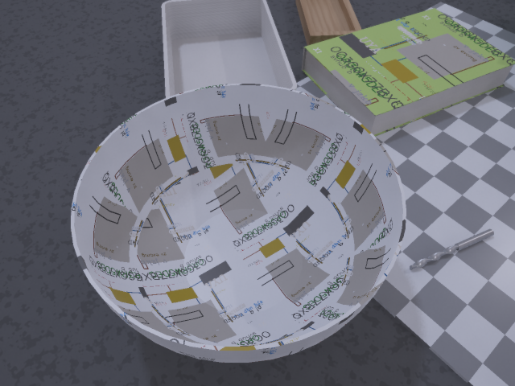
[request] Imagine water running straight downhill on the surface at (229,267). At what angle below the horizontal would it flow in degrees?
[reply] 0 deg.
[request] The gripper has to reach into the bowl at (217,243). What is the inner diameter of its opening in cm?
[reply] 17.3 centimetres.
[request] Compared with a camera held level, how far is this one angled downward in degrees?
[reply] 52 deg.
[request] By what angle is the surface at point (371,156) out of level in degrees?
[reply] 85 deg.
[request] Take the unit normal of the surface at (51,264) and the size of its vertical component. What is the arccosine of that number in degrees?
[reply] 0 deg.
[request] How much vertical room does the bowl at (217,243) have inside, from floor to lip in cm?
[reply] 8.0 centimetres.
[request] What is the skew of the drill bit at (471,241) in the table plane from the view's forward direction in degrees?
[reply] 66 deg.
